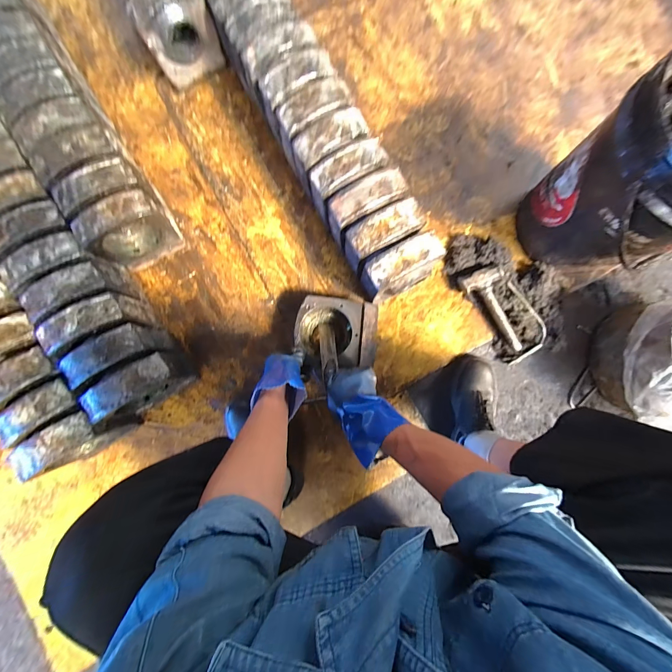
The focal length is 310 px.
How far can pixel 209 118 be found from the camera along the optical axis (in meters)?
0.817

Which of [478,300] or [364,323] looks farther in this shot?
[478,300]

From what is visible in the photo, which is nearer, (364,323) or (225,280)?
(364,323)

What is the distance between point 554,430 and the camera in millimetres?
552

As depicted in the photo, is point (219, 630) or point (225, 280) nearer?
point (219, 630)

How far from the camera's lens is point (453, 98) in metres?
0.832

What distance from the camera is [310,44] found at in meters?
0.654

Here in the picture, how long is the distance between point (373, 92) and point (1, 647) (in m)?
1.629

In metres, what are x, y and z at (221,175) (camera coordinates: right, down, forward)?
(-0.303, -0.425, 0.811)

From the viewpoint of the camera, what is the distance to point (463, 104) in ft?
2.711

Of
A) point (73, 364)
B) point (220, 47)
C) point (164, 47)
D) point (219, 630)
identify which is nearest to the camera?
point (219, 630)

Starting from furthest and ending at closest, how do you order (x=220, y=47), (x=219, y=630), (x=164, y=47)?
1. (x=220, y=47)
2. (x=164, y=47)
3. (x=219, y=630)

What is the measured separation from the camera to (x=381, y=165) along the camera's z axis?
2.115 feet

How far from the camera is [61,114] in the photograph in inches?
23.65

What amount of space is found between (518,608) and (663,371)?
63.4 cm

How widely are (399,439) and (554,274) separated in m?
0.609

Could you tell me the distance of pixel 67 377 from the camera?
579mm

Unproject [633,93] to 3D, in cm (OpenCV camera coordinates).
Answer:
(46.9, -38.3, 48.5)

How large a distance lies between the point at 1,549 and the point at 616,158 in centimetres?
144.6

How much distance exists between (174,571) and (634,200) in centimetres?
79.1

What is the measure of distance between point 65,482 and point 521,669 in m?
0.922

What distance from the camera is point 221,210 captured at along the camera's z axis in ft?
2.656

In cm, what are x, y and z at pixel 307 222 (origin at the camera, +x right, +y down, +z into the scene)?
(-7.7, -30.1, 81.4)
